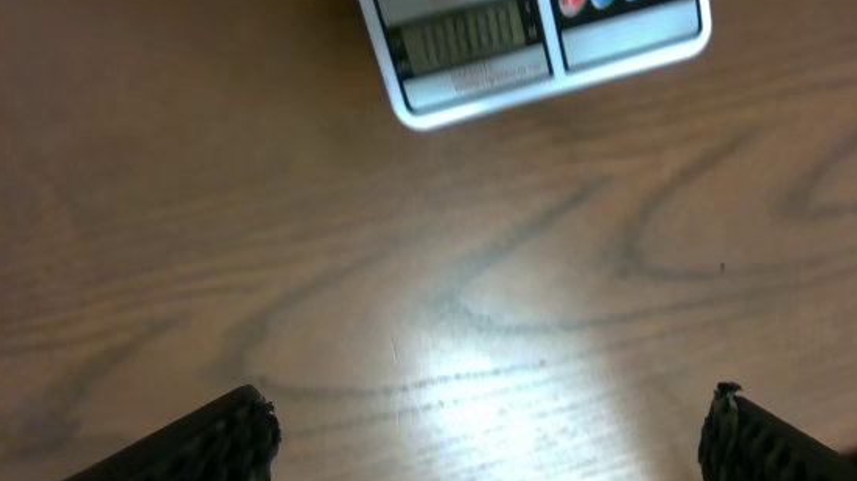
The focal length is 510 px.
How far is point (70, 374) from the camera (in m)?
0.24
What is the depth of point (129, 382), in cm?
24.3
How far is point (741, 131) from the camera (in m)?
0.26
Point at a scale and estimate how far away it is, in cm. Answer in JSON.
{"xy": [498, 35], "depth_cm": 21.9}
